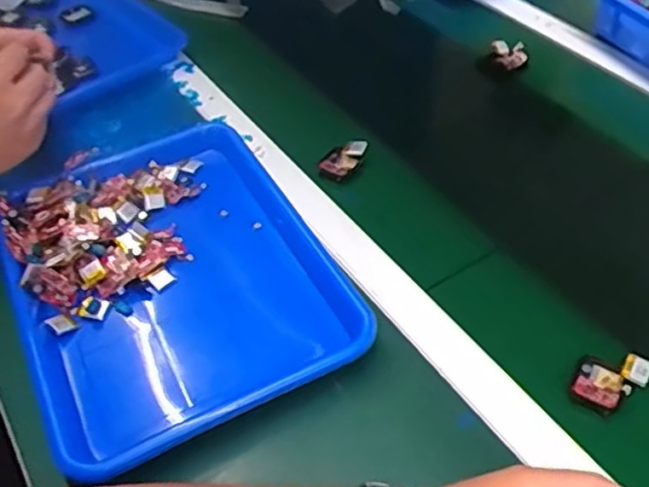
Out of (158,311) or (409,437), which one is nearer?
(409,437)

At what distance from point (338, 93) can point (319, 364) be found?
119.8cm

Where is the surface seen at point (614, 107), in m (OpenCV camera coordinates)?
(0.523, -0.246, 1.207)

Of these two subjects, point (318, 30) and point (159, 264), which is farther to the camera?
point (318, 30)

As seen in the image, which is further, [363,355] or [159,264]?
[159,264]

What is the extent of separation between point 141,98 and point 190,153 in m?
0.141

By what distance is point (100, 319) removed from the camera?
55.9 cm

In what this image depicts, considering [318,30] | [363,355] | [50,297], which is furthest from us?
[318,30]

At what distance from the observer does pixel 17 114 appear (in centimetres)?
58.3

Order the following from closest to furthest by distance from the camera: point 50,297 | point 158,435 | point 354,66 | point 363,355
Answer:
point 158,435
point 363,355
point 50,297
point 354,66

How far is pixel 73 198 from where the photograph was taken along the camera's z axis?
2.046ft

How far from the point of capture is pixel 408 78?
1653mm

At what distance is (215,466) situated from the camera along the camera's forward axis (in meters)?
0.492

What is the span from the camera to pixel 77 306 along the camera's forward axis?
1.844 ft

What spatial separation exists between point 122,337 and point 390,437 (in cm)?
23.9

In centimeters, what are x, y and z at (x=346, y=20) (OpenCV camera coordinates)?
(4.6, -46.3, 139.1)

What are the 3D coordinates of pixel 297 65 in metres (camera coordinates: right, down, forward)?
(-0.059, -0.386, 1.452)

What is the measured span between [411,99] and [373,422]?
133.2 cm

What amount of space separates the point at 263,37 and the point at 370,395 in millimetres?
973

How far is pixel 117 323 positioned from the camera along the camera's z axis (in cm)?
56.1

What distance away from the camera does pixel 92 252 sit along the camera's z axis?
0.594m

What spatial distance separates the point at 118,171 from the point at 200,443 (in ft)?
1.028

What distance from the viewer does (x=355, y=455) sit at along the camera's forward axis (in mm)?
492
